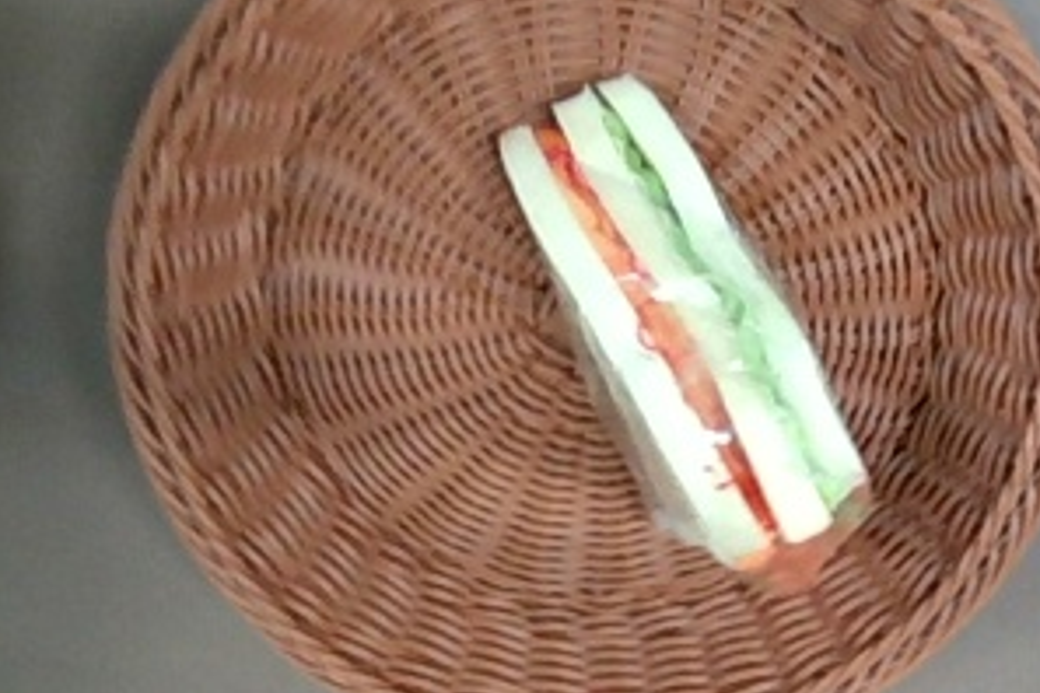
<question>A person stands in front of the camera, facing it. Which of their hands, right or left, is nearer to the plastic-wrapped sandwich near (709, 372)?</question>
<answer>left</answer>
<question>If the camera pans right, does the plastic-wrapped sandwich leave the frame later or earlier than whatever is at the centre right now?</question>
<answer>later</answer>
